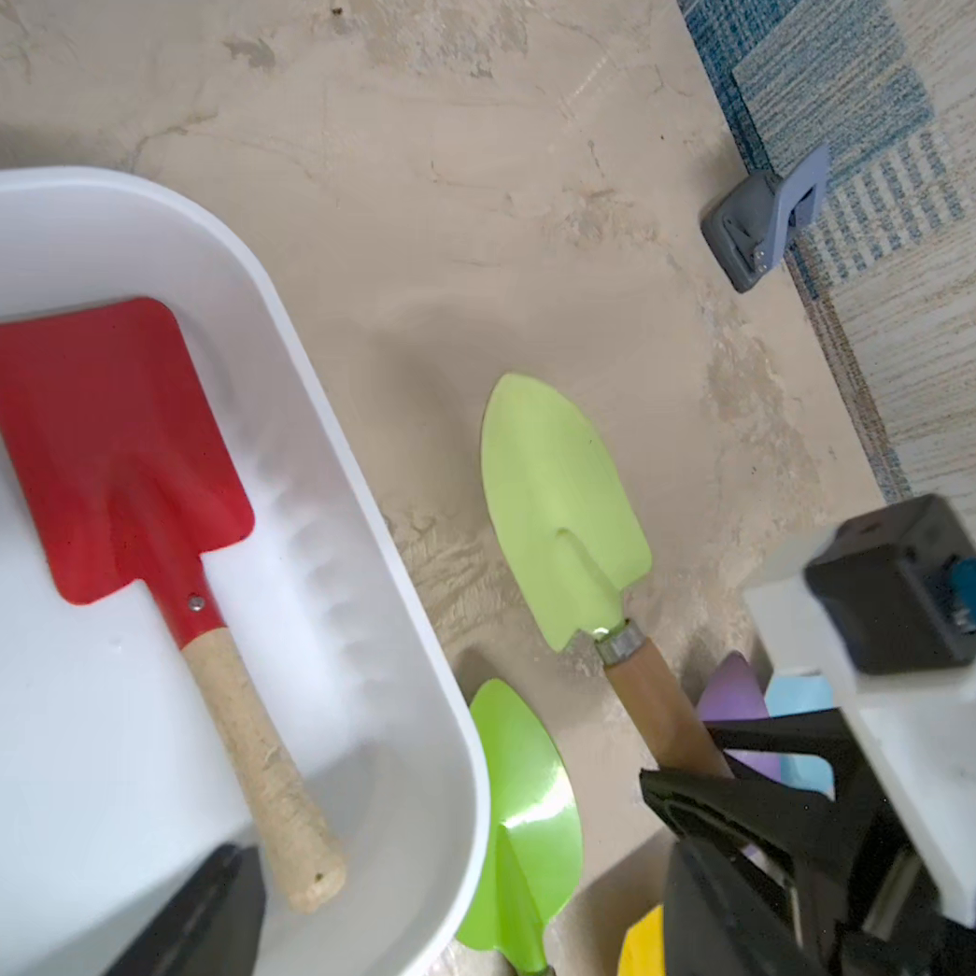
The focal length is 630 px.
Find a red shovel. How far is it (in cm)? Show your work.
Position in the image: (115, 439)
Edges: (66, 313), (285, 899)
Size in pixels = sqrt((285 - 66)^2 + (899 - 313)^2) = 626 px
True size ≈ 19.8 cm
Depth = focal length * true size / size in pixels = 630 * 19.8 / 626 = 19.9 cm
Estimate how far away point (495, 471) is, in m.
0.252
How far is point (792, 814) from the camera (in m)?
0.209
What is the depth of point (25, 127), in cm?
24.1
